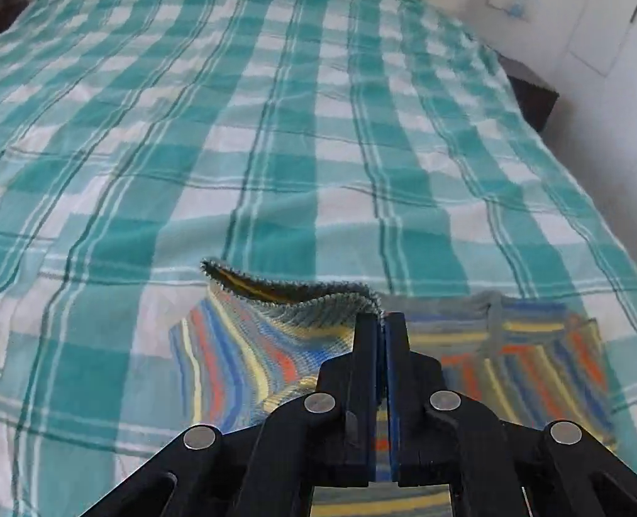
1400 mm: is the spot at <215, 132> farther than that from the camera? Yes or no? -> No.
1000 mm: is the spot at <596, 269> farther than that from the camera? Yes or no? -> No.
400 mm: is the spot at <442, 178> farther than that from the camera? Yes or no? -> Yes.
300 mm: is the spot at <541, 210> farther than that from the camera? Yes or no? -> Yes.
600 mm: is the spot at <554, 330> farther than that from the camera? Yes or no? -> No.
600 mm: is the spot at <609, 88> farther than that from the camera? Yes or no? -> Yes.
